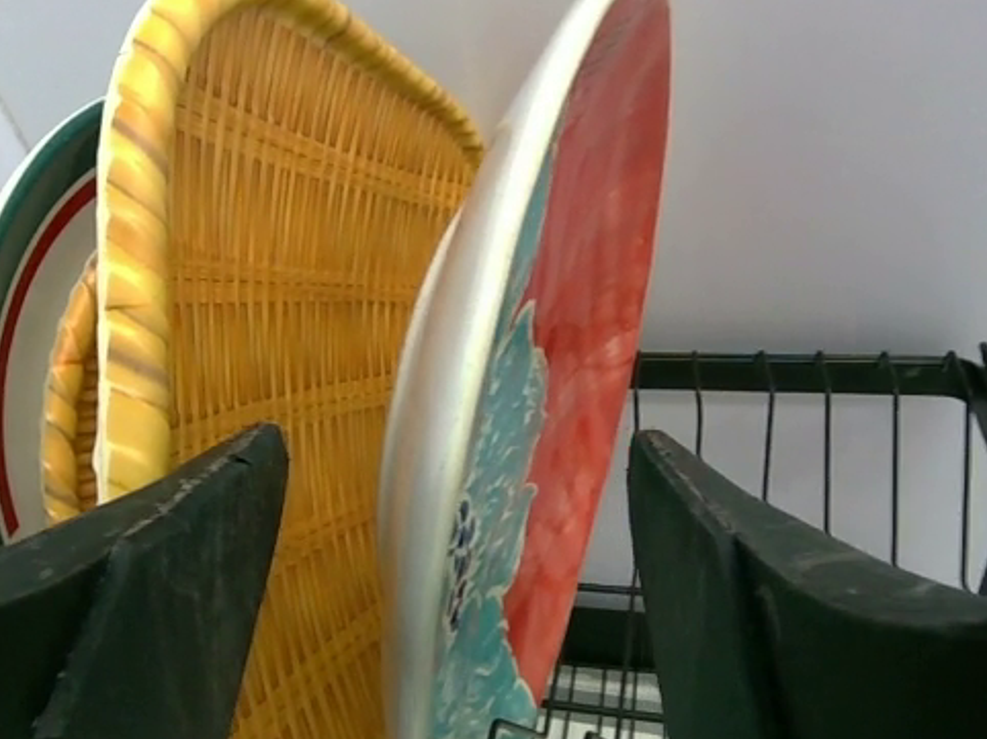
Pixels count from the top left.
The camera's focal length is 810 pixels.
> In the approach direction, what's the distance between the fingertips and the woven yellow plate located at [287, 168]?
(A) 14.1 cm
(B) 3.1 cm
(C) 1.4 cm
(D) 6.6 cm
(D) 6.6 cm
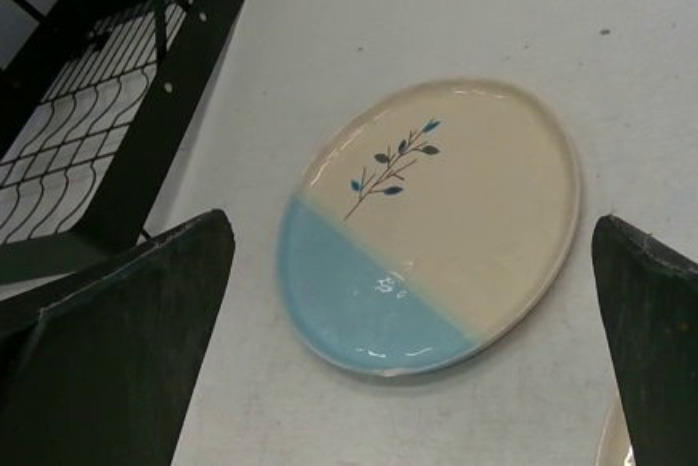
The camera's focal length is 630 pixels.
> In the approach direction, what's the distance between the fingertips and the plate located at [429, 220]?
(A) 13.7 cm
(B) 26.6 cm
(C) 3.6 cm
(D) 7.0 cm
(A) 13.7 cm
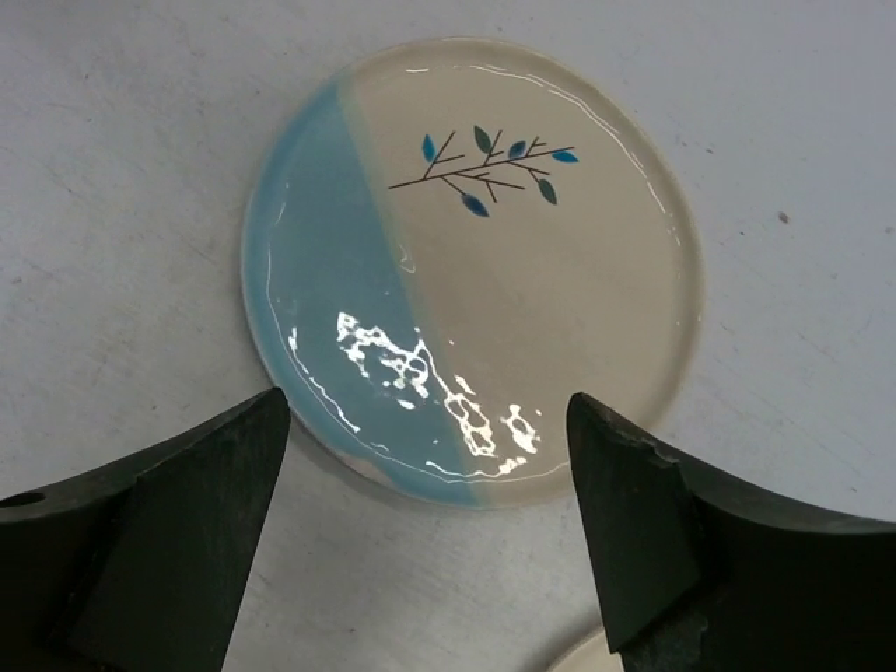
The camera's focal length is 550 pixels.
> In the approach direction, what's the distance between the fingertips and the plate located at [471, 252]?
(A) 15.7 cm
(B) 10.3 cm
(B) 10.3 cm
